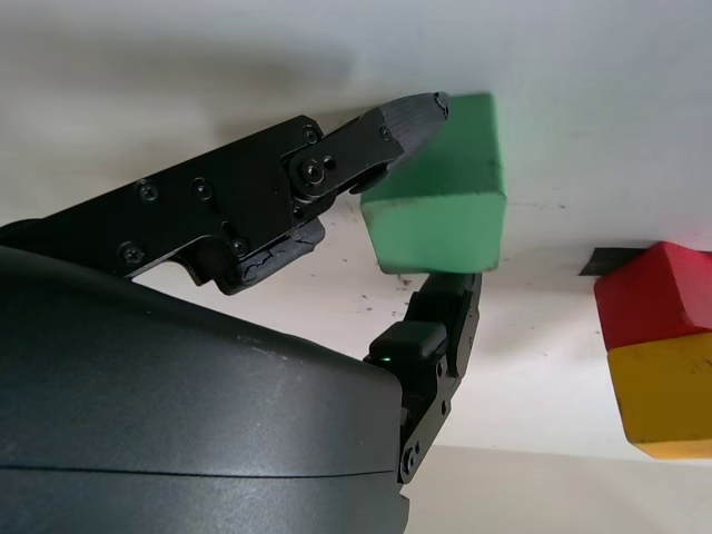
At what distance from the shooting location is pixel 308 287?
0.292 m

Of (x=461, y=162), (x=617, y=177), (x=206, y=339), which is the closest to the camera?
(x=206, y=339)

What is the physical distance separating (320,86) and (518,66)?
0.071m

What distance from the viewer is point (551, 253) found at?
0.235 metres

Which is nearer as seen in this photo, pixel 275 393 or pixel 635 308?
pixel 275 393

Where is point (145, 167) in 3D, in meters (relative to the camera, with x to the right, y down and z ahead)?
(-0.106, -0.048, 0.209)

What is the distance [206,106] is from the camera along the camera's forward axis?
6.94 inches

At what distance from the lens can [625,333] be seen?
221mm

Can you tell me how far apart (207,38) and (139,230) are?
10.8 cm

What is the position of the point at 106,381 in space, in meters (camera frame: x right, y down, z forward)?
(-0.031, 0.014, 0.052)

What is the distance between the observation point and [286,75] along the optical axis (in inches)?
6.34

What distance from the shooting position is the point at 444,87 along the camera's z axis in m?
0.159

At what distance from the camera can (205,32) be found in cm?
15.0

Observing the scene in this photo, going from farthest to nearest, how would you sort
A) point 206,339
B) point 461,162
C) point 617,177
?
point 617,177, point 461,162, point 206,339

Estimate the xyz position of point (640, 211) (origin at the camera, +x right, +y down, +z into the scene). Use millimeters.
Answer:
(128, -26, 203)

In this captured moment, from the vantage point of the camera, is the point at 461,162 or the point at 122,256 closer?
the point at 122,256

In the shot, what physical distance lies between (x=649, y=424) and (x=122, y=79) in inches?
10.51

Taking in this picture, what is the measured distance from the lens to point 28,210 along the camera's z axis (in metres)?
0.245

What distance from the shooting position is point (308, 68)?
158 mm

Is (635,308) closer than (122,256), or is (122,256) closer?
(122,256)

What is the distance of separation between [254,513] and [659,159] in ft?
0.641

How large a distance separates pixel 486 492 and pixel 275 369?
0.692 meters

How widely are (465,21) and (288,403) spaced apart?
0.425 feet
